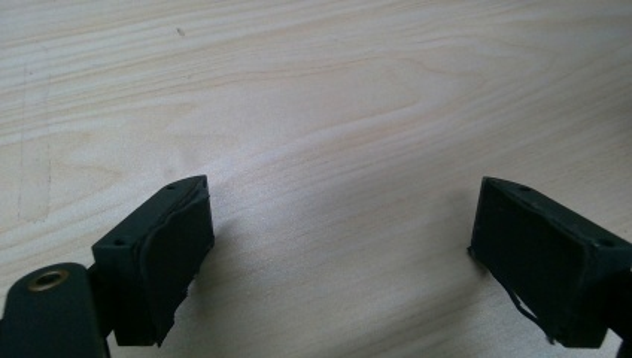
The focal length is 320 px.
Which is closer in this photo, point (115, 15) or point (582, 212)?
point (582, 212)

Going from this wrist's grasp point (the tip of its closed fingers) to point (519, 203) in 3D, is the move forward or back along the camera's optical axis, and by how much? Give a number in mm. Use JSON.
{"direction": "back", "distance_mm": 35}

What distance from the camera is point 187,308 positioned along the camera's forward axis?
0.333 ft

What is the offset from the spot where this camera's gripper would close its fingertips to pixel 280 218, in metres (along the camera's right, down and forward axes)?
(-0.022, 0.006, 0.001)

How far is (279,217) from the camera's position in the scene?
0.115 metres

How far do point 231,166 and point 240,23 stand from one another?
0.256ft

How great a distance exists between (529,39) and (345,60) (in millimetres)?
89

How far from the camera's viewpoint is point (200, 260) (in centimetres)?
8.5

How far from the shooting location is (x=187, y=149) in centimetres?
12.5

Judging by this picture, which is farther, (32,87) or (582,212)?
(32,87)

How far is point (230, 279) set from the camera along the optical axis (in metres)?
0.106

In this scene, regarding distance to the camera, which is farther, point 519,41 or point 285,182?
point 519,41

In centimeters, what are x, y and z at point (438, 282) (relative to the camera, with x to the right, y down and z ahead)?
(4.0, 3.4, 10.6)

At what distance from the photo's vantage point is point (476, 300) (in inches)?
4.08

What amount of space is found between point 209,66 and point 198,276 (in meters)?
0.091

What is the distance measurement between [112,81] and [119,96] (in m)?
0.010

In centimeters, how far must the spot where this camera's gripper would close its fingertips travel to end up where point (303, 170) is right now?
2.0

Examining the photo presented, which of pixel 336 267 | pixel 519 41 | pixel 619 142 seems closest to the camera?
pixel 336 267

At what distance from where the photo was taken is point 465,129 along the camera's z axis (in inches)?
5.12

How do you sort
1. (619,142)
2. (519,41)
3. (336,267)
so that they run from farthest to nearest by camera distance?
(519,41) → (619,142) → (336,267)

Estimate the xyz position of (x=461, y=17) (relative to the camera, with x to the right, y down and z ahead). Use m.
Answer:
(0.071, -0.080, 0.158)

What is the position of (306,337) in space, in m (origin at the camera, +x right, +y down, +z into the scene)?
(-0.003, 0.048, 0.098)

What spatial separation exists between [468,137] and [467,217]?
0.033m

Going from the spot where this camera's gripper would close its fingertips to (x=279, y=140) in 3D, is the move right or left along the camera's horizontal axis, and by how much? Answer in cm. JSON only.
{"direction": "left", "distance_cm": 2.4}

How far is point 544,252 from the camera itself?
0.071 m

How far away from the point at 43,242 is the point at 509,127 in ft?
0.583

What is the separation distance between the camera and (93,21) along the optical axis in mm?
156
